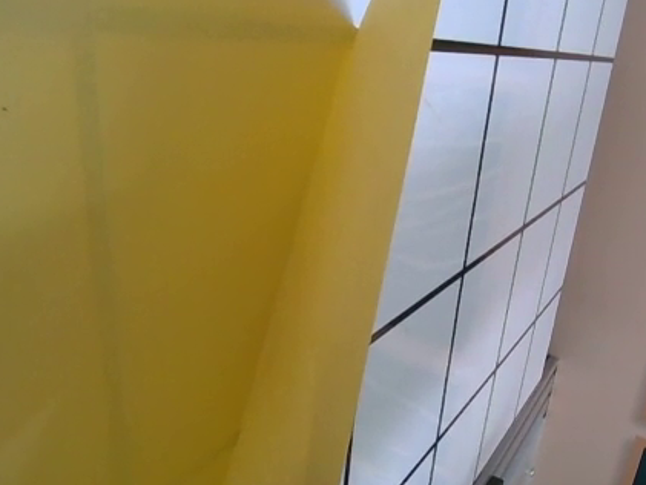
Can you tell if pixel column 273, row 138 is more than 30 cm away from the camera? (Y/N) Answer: N
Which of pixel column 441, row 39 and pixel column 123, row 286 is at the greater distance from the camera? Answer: pixel column 441, row 39
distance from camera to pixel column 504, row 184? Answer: approx. 31.2 cm
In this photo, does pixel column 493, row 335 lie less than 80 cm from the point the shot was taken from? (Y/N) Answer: Y
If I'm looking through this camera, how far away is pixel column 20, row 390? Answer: approx. 10.2 cm
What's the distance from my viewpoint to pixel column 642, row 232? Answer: approx. 56.4 cm
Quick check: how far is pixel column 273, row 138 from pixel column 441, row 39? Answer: approx. 9.3 cm
